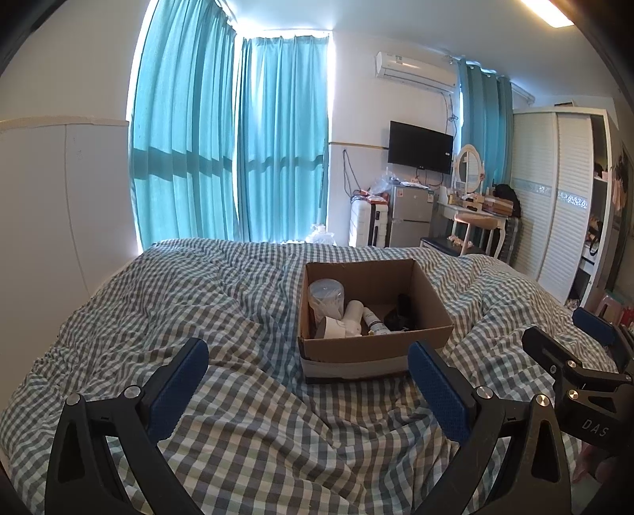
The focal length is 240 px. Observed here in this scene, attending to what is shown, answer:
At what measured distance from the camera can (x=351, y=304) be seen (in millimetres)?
449

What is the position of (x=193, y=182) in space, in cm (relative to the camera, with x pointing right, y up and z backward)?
(-74.2, 58.0, -139.0)

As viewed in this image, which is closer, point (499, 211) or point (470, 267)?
point (470, 267)

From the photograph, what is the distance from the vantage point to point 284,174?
2.305 metres

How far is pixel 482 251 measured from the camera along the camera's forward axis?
157.4 centimetres

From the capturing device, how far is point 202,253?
701 mm

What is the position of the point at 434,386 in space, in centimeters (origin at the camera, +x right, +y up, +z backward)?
(5.0, -4.5, -7.9)

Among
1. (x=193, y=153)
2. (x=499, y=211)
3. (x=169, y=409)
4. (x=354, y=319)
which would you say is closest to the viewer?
(x=169, y=409)

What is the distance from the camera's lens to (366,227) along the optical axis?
201.0 centimetres

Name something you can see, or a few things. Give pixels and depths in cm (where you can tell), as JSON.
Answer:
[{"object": "cardboard box", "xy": [373, 317], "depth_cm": 43.1}, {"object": "rumpled checked bedspread", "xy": [238, 416], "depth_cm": 21.0}, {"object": "white roll", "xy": [336, 327], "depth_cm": 34.2}, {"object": "clear lidded tub", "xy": [326, 293]}]

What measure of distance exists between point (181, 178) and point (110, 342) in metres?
1.189

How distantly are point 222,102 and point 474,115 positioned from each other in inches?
101.35

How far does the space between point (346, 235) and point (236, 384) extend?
232.8 centimetres

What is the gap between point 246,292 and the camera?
517mm

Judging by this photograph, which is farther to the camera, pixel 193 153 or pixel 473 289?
pixel 193 153

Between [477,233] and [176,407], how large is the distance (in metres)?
3.052

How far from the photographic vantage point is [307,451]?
193 mm

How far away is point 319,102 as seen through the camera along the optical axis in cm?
200.3
